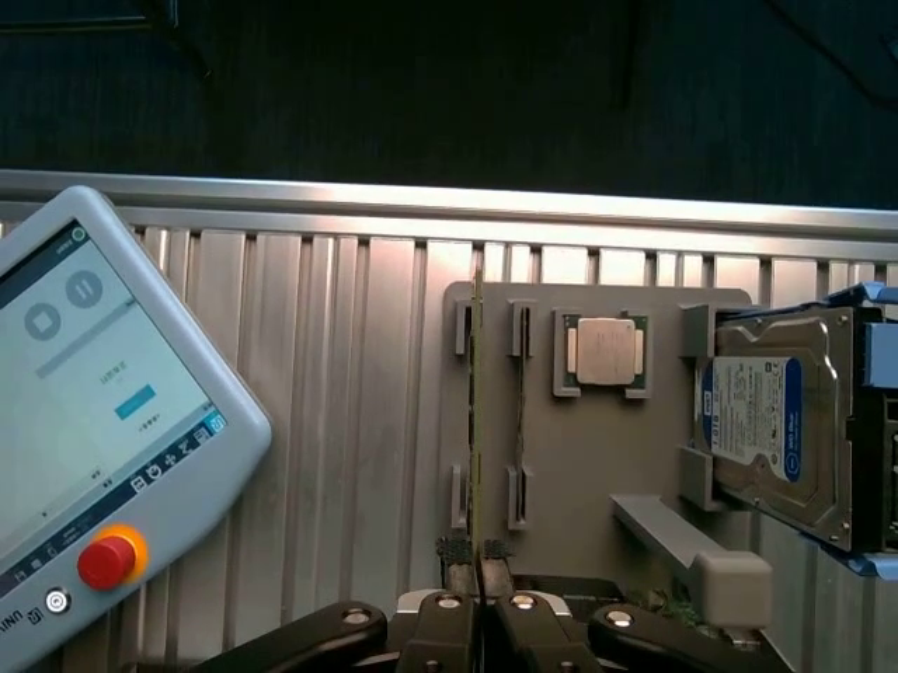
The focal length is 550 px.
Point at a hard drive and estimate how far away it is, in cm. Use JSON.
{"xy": [793, 421], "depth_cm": 25.9}
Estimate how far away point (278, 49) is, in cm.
124.7
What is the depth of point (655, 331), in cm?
37.2
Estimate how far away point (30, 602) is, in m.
0.346
